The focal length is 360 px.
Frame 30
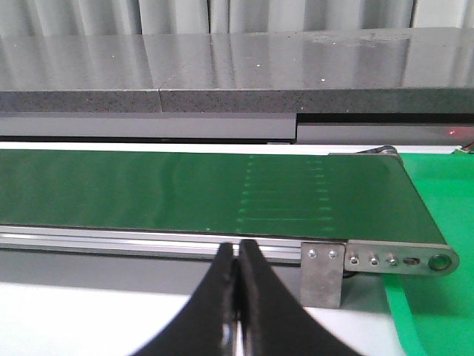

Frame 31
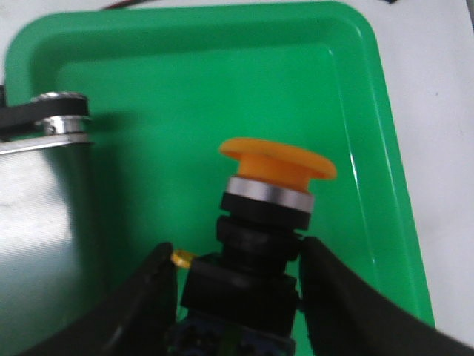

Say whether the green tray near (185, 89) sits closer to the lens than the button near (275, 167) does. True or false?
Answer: false
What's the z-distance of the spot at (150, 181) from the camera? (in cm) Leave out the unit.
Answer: 25.8
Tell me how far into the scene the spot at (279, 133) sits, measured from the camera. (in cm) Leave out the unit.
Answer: 29.0
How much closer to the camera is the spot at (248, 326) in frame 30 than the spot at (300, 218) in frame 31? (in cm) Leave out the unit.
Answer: 2.8
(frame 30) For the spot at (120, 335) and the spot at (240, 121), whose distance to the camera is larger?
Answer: spot at (240, 121)
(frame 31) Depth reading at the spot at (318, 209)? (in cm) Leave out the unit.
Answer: 28.7
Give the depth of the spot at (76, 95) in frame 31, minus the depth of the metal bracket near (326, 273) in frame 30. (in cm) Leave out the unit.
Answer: -11.0
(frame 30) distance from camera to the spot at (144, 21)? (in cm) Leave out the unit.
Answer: 112.7
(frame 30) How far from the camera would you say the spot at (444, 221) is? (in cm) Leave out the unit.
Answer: 41.5
